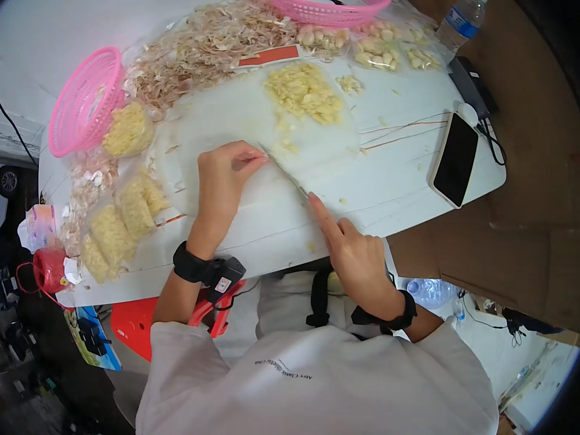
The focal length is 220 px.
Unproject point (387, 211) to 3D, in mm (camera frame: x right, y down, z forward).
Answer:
(146, -9, 310)

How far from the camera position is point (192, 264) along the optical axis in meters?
0.261

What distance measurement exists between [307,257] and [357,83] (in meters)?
0.290

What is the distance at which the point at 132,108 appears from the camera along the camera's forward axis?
26.6cm

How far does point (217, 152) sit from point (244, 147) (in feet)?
0.128

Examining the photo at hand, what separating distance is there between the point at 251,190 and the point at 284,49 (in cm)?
25.2

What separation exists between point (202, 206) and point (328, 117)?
218 millimetres

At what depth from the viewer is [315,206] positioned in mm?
270

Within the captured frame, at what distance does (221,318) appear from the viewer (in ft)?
2.838

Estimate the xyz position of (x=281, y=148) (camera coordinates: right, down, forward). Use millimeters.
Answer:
(-12, -100, 310)

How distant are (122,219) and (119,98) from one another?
23.8cm

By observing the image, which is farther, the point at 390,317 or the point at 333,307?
the point at 333,307

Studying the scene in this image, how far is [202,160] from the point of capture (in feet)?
0.781

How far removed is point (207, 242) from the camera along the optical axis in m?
0.259

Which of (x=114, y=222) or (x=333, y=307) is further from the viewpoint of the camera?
(x=333, y=307)

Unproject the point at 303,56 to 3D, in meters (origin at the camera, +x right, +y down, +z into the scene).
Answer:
(0.030, -0.275, 0.308)

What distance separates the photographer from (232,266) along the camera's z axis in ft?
0.916

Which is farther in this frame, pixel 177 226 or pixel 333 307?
pixel 333 307

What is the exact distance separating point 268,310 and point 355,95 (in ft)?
1.395

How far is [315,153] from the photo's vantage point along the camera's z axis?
1.014ft

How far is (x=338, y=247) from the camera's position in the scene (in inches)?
9.59
